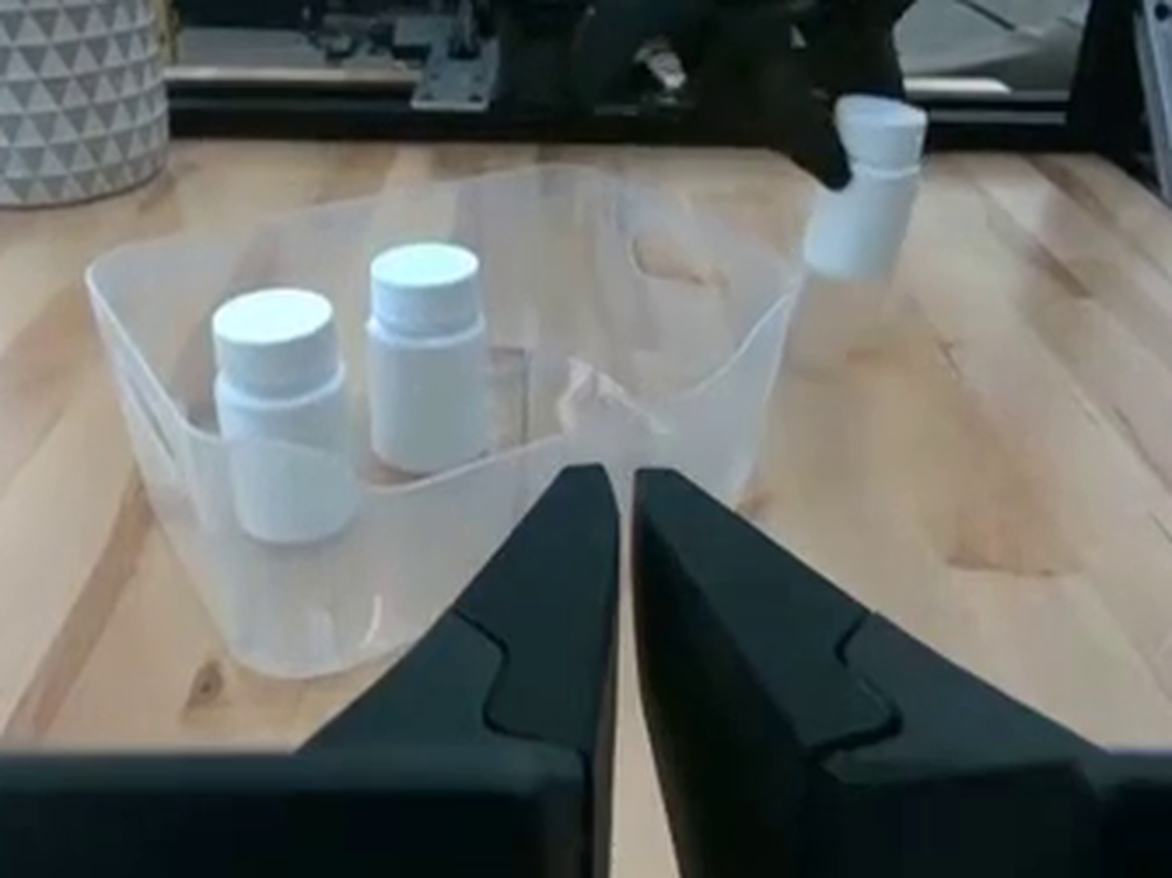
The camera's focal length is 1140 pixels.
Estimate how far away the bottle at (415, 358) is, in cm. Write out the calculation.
Physical size ≈ 3.9 cm
Edge pixels: (369, 358), (488, 358)
Size in the image = 488 - 369 = 119 px
Depth = focal length × physical size / size in the image = 1140 × 3.9 / 119 = 37.4 cm
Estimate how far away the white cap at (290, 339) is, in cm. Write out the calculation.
Physical size ≈ 3.4 cm
Edge pixels: (214, 351), (332, 334)
Size in the image = √((332 - 214)² + (351 - 334)²) = 119 px
Depth = focal length × physical size / size in the image = 1140 × 3.4 / 119 = 32.6 cm
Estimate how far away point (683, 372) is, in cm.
44.0
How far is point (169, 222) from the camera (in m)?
0.619
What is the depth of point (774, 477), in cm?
39.1
